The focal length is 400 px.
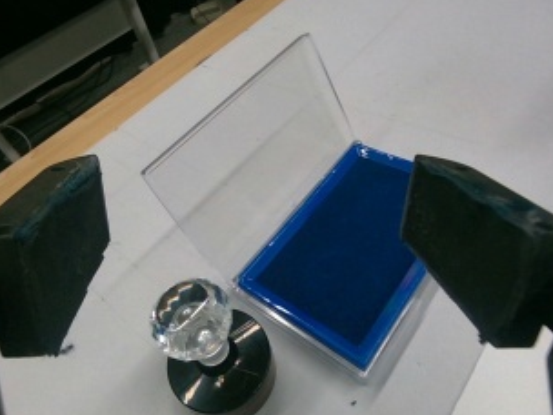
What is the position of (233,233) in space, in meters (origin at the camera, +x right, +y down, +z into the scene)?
(-0.027, 0.016, 0.241)

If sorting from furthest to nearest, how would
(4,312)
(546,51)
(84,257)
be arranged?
(546,51) → (84,257) → (4,312)

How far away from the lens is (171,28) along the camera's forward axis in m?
2.00

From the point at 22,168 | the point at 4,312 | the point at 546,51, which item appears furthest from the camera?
the point at 22,168

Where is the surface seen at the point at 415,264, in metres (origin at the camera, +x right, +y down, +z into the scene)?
(0.073, 0.031, 0.219)

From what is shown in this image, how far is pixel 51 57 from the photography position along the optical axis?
4.700 feet

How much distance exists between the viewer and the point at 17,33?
1.31 metres

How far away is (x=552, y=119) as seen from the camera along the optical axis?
0.29m

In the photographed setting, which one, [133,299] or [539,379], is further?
[133,299]

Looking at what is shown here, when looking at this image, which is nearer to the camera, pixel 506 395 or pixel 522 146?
pixel 506 395

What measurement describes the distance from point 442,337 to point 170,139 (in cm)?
26.2

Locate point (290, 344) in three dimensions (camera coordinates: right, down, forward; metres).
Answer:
(0.007, 0.074, 0.214)

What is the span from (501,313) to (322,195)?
0.18m

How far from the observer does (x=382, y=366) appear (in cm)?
20.1

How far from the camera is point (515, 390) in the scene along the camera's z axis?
188 millimetres

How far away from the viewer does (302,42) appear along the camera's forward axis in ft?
0.80

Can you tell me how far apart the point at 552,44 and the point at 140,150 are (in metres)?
0.36

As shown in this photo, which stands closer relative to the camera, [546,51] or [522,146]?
[522,146]

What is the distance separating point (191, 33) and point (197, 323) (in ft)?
6.91

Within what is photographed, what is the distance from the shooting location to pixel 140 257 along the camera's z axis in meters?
0.27

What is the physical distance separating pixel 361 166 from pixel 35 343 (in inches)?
9.12

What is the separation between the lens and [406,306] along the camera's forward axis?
0.676 feet

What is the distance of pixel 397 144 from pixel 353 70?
0.355 feet
